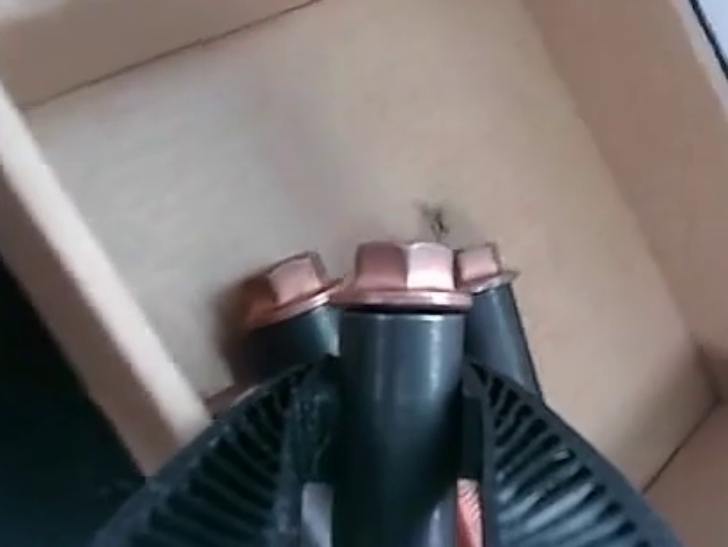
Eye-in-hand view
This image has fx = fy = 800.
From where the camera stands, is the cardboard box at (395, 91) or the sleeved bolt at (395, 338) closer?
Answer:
The sleeved bolt
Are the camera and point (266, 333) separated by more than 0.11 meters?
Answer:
Yes
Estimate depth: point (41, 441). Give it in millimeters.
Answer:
Roughly 157 millimeters
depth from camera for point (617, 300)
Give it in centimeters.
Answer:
Roughly 24.3 centimeters
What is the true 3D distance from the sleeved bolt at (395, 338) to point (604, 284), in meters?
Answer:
Roughly 0.139 meters
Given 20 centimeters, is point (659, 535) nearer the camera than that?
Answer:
Yes
